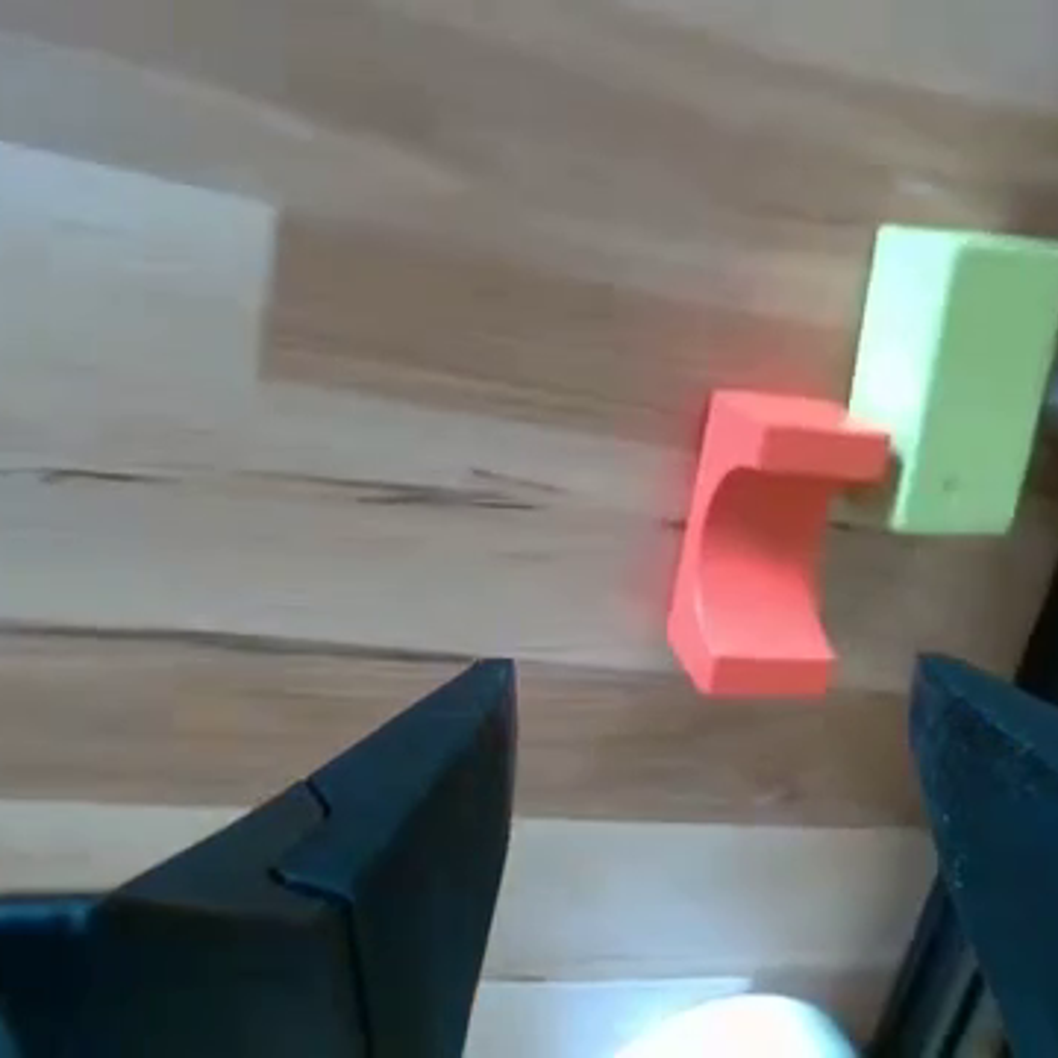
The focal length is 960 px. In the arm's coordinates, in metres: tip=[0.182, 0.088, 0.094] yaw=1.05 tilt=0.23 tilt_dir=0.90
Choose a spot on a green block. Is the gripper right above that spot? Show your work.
Green block: pixel (962, 383)
Where the gripper would land: (565, 426)
Offset right in the picture ≈ 0.077 m
Offset up in the picture ≈ 0.012 m
Picture right, in the arm's axes = (cos(yaw), sin(yaw)) = (cos(1.05), sin(1.05)) = (0.498, 0.867)
Picture up, in the arm's axes = (-sin(yaw), cos(yaw)) = (-0.867, 0.498)
Move = offset right * picture right + offset up * picture up = 0.077 * (0.498, 0.867) + 0.012 * (-0.867, 0.498) = (0.028, 0.073) m
Target = tip + move = (0.182, 0.088) + (0.028, 0.073) = (0.210, 0.161) m
Distance to move = sqrt(0.028^2 + 0.073^2) = 0.078 m
Lined up (within 0.02 m)? 0.078 >= 0.02, so no
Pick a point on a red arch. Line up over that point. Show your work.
Red arch: pixel (759, 542)
Where the gripper would land: (565, 426)
Offset right in the picture ≈ 0.042 m
Offset up in the picture ≈ -0.027 m
Picture right, in the arm's axes = (cos(yaw), sin(yaw)) = (cos(1.05), sin(1.05)) = (0.498, 0.867)
Picture up, in the arm's axes = (-sin(yaw), cos(yaw)) = (-0.867, 0.498)
Move = offset right * picture right + offset up * picture up = 0.042 * (0.498, 0.867) + (-0.027) * (-0.867, 0.498) = (0.044, 0.023) m
Target = tip + move = (0.182, 0.088) + (0.044, 0.023) = (0.226, 0.111) m
Distance to move = sqrt(0.044^2 + 0.023^2) = 0.050 m
Lined up already (within 0.02 m)? 0.050 >= 0.02, so no
